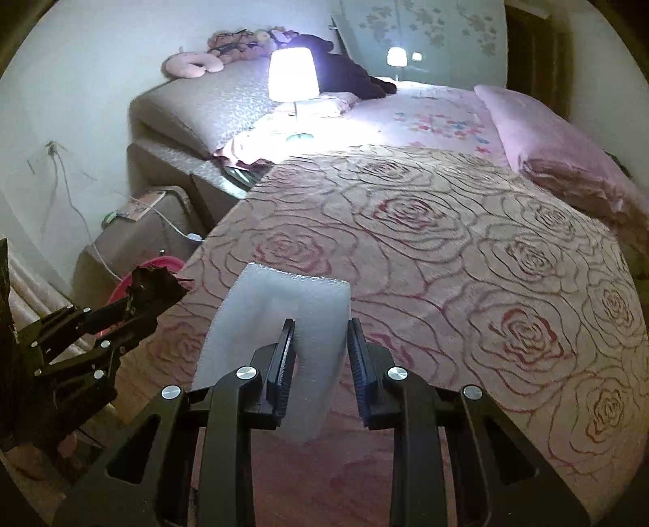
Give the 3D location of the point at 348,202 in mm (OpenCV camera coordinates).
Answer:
(30, -75, 284)

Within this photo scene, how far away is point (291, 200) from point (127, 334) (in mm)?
232

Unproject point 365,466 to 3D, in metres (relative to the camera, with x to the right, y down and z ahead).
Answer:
(0.027, 0.124, 0.117)

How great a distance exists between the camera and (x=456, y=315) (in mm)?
176

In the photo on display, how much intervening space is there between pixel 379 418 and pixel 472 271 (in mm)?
186

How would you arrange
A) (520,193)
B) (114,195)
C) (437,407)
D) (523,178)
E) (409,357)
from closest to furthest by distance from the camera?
(437,407) → (409,357) → (520,193) → (523,178) → (114,195)

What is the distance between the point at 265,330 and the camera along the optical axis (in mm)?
115

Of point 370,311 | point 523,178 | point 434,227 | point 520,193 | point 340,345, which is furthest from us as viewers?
point 523,178

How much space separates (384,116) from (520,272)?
3.365 ft

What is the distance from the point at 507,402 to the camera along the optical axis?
12.3 centimetres

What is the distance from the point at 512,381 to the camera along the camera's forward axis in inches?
5.16

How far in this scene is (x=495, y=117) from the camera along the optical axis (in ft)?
2.55

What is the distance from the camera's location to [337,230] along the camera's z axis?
0.25 metres

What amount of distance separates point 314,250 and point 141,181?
4.001 ft

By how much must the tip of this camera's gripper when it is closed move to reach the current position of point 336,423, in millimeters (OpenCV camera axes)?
(8, 65, 10)

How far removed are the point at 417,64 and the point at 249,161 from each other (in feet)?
10.27

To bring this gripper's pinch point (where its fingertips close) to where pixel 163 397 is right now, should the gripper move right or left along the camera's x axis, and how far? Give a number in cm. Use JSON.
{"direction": "left", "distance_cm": 5.2}

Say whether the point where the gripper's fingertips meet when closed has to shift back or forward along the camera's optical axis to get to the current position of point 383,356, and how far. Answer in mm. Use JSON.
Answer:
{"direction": "back", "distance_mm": 38}

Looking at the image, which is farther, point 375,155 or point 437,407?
point 375,155

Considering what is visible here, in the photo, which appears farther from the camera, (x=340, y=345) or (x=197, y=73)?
(x=197, y=73)

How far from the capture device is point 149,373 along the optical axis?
170 millimetres

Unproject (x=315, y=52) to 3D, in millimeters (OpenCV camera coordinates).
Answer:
(-40, -1300, 1106)

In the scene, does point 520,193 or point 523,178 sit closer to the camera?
point 520,193

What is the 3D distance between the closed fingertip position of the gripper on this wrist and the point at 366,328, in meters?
0.06

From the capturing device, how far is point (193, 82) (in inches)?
32.84

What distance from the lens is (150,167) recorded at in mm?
882

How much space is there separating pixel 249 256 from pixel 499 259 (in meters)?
0.25
